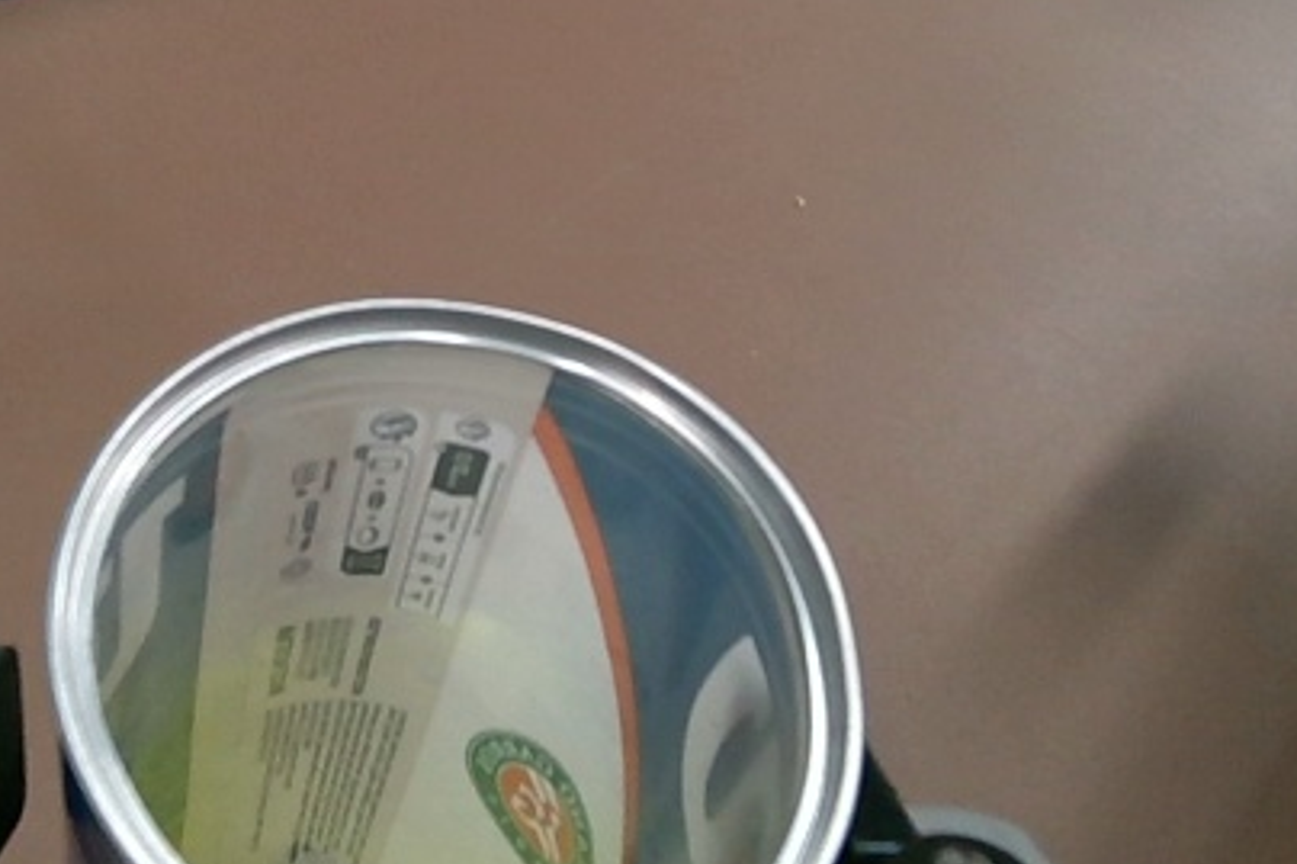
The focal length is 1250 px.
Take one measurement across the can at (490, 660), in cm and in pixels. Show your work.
True span ~ 8.4 cm
Edges: (52, 660), (855, 660)
Apparent span = 855 - 52 = 803 px
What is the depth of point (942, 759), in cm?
35.0
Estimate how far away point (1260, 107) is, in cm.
70.3
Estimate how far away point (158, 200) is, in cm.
44.4
